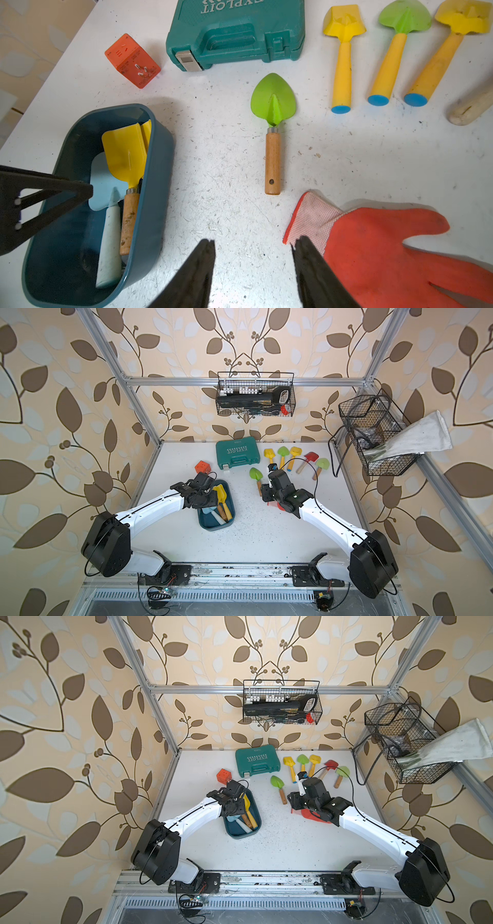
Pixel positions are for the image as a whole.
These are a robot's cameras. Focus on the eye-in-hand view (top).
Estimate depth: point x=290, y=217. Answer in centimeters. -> 23.3 cm.
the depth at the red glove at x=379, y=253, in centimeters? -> 18.9 cm.
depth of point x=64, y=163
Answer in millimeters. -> 272 mm.
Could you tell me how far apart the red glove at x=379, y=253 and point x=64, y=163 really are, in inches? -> 17.7 in.
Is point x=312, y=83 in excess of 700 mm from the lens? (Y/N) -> N.
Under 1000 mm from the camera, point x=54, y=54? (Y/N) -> Y.
